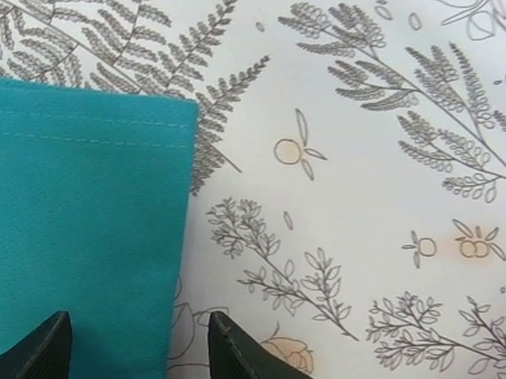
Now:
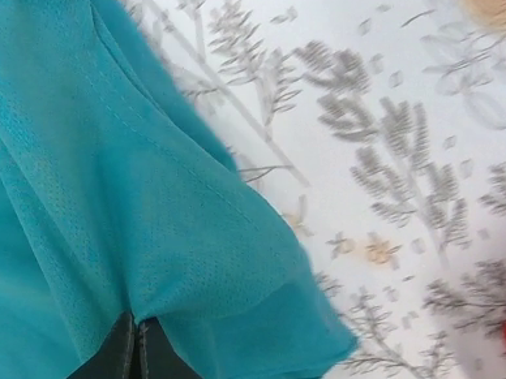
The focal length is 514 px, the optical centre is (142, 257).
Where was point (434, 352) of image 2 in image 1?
out of view
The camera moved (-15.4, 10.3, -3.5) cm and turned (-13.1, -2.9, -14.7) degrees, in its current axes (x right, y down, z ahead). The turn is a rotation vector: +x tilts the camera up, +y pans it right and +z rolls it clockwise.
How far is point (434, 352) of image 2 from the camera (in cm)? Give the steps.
In image 1: out of view, so can't triangulate
Estimated depth ≈ 22.7 cm
